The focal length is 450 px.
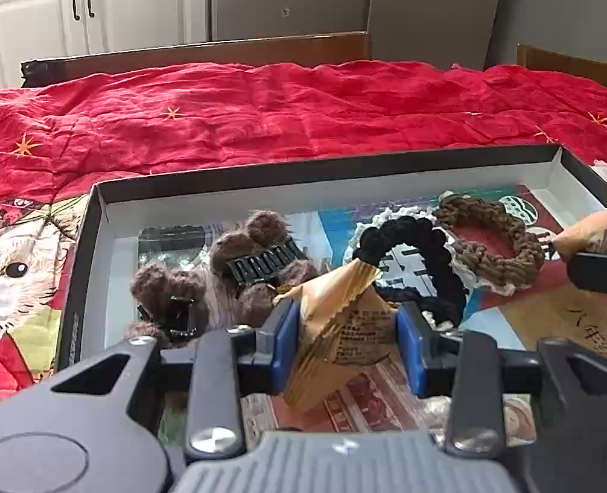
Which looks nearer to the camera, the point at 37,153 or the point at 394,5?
the point at 37,153

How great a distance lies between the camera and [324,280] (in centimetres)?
14.2

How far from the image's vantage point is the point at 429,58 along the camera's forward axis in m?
1.314

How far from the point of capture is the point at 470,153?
0.277 metres

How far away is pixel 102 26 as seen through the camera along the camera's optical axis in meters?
1.345

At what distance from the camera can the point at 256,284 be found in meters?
0.188

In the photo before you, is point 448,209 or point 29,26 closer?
point 448,209

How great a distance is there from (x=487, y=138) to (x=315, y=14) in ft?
3.226

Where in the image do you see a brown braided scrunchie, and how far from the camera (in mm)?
(491,230), 252 mm

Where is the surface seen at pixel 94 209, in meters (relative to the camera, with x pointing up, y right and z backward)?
(0.017, -0.113, -0.222)

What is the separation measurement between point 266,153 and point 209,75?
0.456 ft

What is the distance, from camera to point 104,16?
52.07 inches

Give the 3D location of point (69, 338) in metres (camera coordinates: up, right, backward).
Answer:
(-0.039, -0.097, -0.165)

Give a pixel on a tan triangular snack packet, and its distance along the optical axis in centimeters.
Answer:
[340, 332], 13.9 centimeters

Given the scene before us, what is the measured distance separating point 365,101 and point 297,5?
35.76 inches

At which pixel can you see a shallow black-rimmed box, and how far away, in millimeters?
(328, 171), 260 millimeters

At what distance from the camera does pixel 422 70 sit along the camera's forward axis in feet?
1.506

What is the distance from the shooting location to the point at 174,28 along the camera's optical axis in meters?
1.418

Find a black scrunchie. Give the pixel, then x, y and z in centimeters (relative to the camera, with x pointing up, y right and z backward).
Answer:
(416,251), at (-0.3, 5.8, -22.6)

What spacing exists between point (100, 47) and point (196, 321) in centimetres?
159.2

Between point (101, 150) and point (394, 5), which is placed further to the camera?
point (394, 5)
